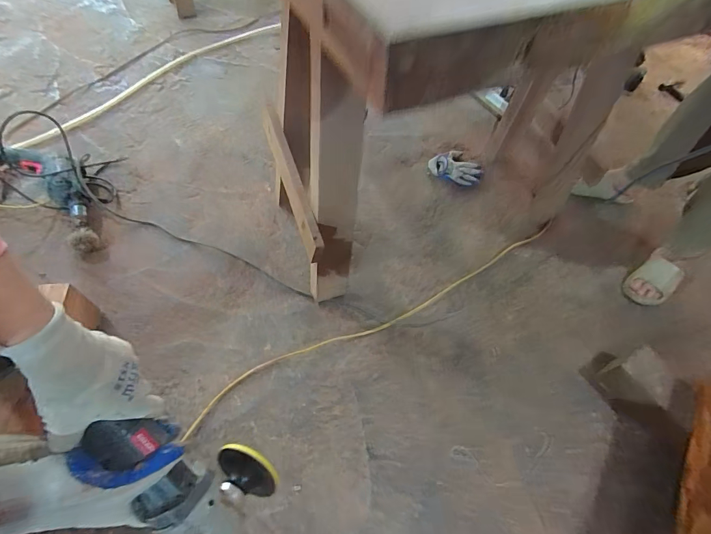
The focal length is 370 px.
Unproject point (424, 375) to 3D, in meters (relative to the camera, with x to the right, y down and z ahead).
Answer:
(0.154, 0.241, 0.831)

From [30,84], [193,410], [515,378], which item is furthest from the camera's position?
[30,84]

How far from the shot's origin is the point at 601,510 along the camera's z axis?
2.373 feet

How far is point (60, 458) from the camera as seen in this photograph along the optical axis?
1.179ft

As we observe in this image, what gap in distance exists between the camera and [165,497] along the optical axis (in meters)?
0.392

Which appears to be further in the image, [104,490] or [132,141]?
[132,141]

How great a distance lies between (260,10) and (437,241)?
4.443 ft

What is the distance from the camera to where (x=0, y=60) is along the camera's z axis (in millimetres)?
1311

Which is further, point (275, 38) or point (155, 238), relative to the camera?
point (275, 38)

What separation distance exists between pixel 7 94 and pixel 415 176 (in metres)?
1.372

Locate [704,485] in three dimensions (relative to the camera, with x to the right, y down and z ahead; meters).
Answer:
(0.585, 0.366, 0.627)

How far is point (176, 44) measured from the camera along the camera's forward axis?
144.8cm

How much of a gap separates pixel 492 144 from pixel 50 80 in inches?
58.83

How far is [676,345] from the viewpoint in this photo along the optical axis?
904mm

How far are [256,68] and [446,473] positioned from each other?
56.33 inches

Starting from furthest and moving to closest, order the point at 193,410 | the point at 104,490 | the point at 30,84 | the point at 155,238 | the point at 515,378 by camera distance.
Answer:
the point at 30,84 → the point at 155,238 → the point at 515,378 → the point at 193,410 → the point at 104,490

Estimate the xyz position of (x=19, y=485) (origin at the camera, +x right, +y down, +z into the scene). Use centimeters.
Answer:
(-29.4, 19.2, 32.8)

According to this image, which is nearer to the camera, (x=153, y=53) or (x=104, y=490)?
(x=104, y=490)

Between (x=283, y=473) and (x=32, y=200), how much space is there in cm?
93.5

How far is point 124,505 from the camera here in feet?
1.215

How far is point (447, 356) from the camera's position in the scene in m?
0.855

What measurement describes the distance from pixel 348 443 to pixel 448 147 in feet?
3.146

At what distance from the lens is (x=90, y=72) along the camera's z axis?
1.319 m
